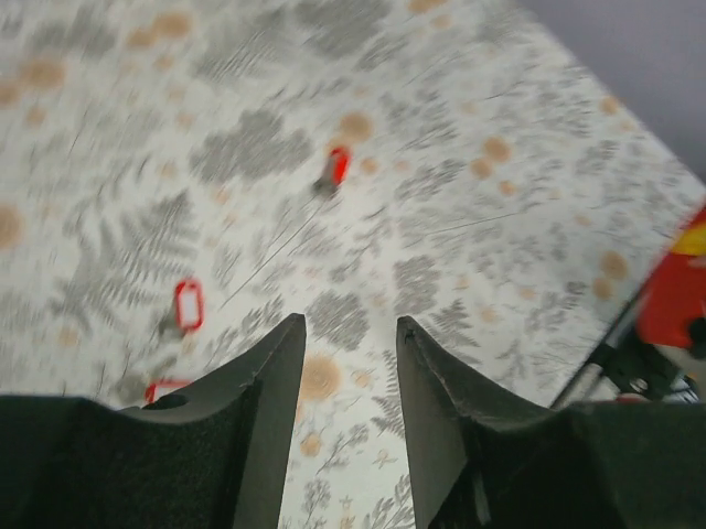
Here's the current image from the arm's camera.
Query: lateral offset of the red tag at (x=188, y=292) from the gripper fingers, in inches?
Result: left 5.8 inches
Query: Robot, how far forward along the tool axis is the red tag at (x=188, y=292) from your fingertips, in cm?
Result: 15.1 centimetres
